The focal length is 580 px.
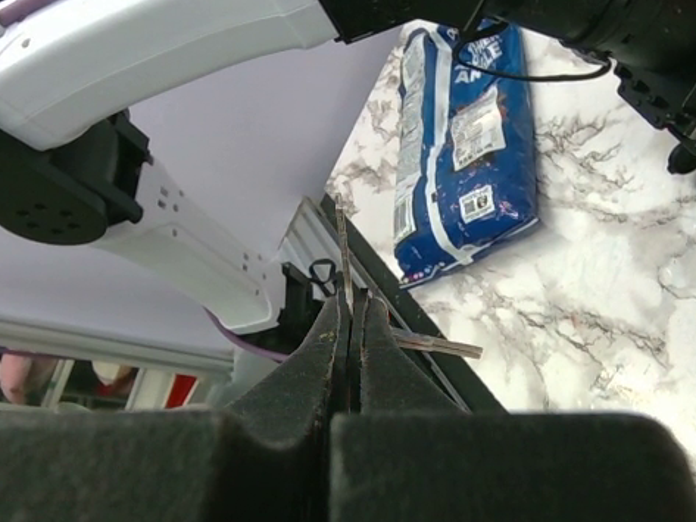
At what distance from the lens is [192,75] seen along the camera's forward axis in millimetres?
272

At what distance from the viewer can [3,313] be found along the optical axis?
787mm

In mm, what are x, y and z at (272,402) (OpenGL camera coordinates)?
(-11, -20, -84)

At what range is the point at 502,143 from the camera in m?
0.47

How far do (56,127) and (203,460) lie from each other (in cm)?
30.3

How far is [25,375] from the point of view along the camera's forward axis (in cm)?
224.5

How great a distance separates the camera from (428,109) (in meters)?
0.57

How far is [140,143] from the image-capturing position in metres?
0.39

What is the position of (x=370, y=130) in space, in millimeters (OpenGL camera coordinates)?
(30, 173, -755)

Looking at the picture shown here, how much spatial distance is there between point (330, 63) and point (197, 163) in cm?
22.4

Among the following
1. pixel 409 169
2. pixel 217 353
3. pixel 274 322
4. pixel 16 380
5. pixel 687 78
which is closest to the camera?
pixel 687 78

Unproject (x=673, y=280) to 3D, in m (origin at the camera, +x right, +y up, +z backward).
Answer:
(0.210, -0.012, -0.360)

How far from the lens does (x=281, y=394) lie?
0.09 meters

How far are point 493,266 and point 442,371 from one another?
0.353 ft

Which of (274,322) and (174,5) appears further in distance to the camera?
(274,322)

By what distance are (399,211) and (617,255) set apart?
21.4 centimetres

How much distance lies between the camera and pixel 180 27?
0.810 ft

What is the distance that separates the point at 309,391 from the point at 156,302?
2.676 ft

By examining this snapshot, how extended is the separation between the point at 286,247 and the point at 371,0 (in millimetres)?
666

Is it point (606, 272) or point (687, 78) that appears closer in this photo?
point (687, 78)

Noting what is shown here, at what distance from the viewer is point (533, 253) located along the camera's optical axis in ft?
1.52

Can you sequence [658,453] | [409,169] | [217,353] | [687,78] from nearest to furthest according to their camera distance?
[658,453], [687,78], [409,169], [217,353]

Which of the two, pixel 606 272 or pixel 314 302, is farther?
pixel 314 302
